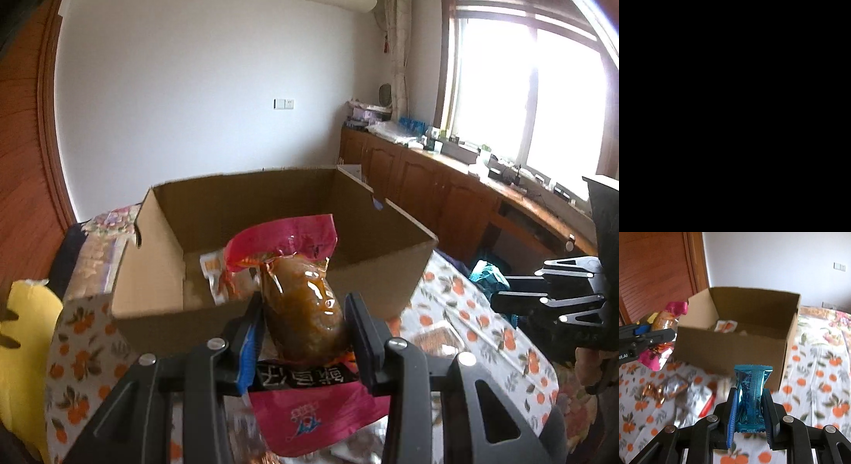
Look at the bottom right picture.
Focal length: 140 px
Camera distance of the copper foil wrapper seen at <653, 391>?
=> About 0.272 metres
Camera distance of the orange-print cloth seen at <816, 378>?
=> About 0.261 metres
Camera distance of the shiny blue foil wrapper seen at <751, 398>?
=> About 0.106 metres
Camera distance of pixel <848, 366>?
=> About 0.265 metres
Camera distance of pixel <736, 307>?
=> About 0.448 metres
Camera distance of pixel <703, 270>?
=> About 1.935 metres
